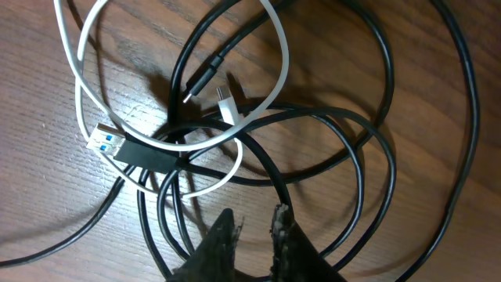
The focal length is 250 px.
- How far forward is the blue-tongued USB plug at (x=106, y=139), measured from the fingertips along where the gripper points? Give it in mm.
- Close to 47 mm.
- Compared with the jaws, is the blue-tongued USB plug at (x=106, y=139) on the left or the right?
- Left for the blue-tongued USB plug at (x=106, y=139).
